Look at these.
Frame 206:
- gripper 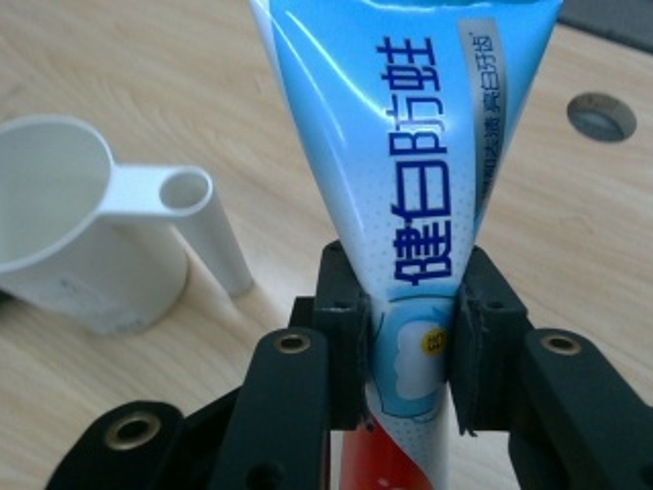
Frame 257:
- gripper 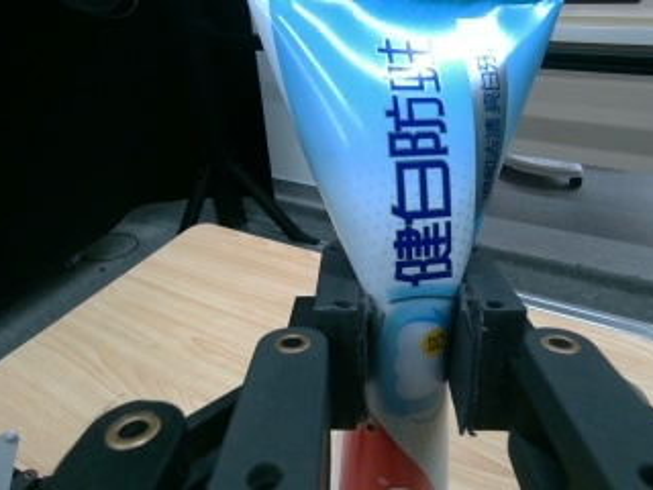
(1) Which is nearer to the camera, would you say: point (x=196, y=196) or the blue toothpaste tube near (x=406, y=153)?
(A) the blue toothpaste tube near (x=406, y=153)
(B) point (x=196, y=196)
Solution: (A)
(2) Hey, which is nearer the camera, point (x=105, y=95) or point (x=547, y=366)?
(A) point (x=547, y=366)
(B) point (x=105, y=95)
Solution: (A)
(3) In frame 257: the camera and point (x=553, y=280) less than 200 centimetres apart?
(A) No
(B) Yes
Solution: (B)
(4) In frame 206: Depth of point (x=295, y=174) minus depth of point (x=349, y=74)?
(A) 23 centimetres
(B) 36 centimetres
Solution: (A)
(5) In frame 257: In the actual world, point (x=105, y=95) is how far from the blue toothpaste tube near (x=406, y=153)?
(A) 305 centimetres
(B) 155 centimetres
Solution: (B)
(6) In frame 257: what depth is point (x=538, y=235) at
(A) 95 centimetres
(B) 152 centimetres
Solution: (B)
